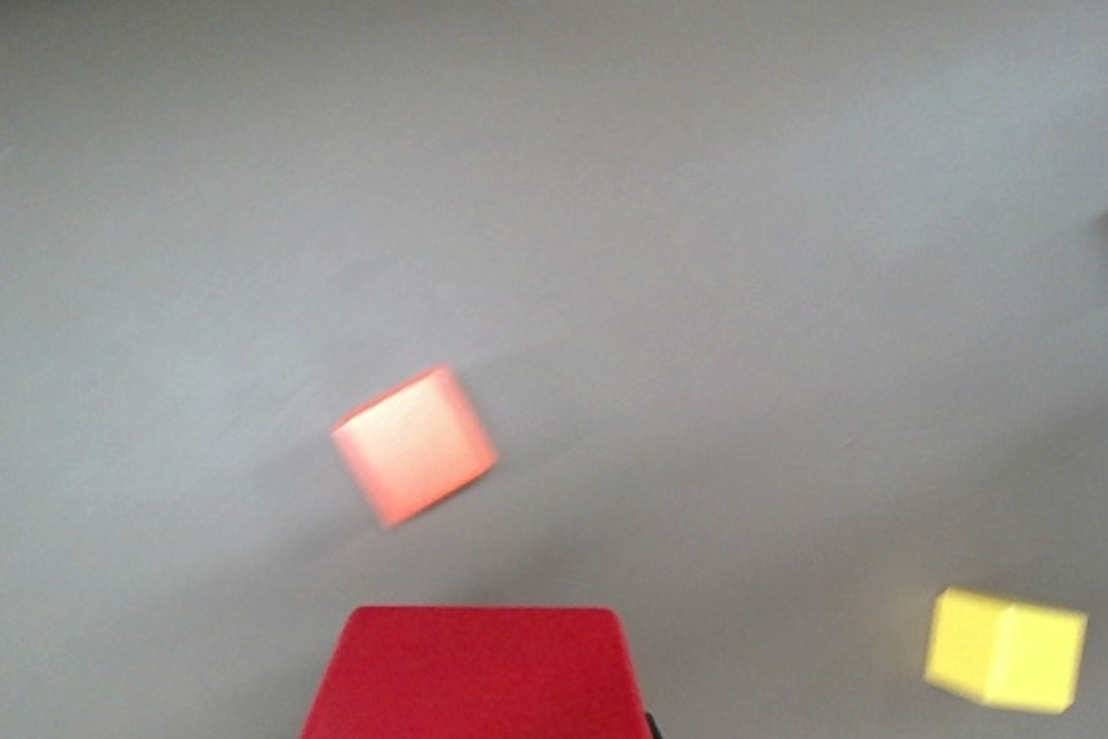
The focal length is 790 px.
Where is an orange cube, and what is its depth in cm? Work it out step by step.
Pixel: (415, 444)
Endpoints: (387, 394), (446, 497)
Span in pixels = sqrt((446 - 387)^2 + (497 - 394)^2) = 119 px
Real span ≈ 5.1 cm
Distance = focal length * real span / span in pixels = 790 * 5.1 / 119 = 33.9 cm
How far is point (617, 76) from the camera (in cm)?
40.6
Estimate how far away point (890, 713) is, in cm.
44.1
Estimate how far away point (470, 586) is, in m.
0.390
